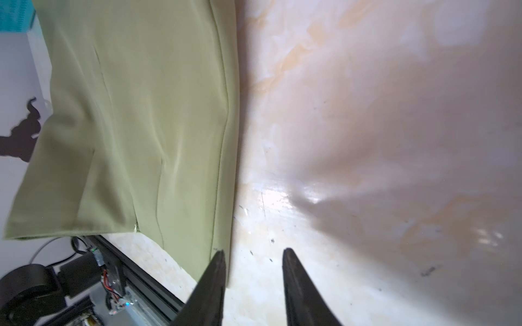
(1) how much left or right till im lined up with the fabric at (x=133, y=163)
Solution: left by 13.4 centimetres
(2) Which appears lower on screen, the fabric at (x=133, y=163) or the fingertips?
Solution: the fingertips
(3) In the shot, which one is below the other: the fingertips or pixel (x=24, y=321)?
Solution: pixel (x=24, y=321)
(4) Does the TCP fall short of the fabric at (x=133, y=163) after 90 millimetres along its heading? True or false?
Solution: true
